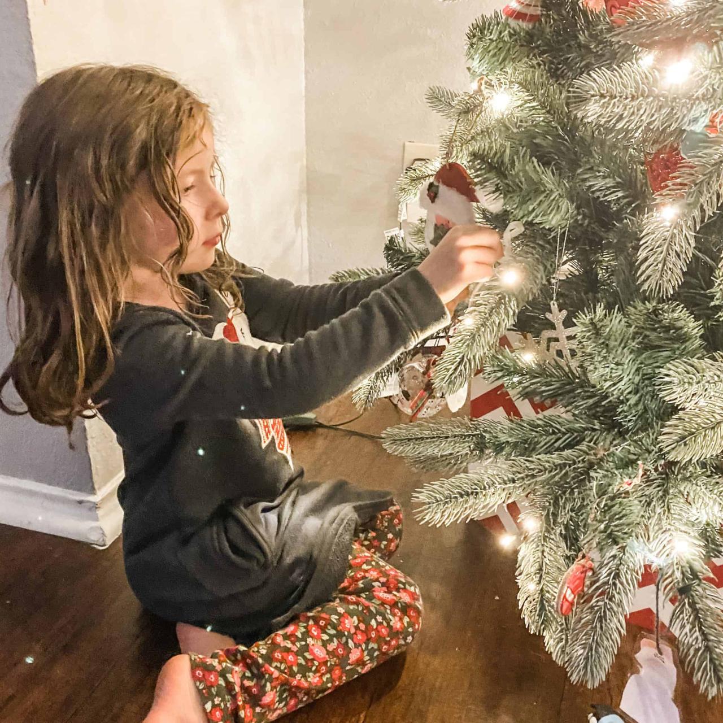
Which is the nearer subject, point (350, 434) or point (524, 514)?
point (524, 514)

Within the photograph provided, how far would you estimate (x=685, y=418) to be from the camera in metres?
0.52

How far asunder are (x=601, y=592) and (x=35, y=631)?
0.70 meters

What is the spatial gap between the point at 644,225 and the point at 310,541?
0.52 metres

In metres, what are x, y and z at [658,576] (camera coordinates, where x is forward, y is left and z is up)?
(0.68, -0.31, -0.22)

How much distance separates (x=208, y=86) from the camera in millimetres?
1079

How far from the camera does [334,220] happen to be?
1.56m

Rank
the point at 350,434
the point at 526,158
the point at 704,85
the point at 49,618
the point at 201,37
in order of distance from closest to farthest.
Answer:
1. the point at 704,85
2. the point at 526,158
3. the point at 49,618
4. the point at 201,37
5. the point at 350,434

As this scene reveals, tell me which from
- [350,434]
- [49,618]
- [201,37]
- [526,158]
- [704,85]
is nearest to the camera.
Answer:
[704,85]

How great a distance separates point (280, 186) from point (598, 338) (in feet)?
3.28

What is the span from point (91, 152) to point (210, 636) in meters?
0.56

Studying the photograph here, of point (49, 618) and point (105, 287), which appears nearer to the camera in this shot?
point (105, 287)

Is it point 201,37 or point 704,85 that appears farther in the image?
point 201,37

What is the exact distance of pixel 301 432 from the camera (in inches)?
51.0

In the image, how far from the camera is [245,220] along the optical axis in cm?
126

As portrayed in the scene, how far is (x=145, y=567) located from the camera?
792 millimetres

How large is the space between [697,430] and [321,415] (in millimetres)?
919

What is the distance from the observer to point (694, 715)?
0.74m

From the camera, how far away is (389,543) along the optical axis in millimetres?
946

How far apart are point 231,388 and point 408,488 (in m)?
0.55

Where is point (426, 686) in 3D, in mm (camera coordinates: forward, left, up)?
(780, -78, -387)

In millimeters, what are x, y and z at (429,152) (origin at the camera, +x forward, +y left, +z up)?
(1412, -147, 451)

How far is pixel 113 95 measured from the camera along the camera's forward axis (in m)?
0.65
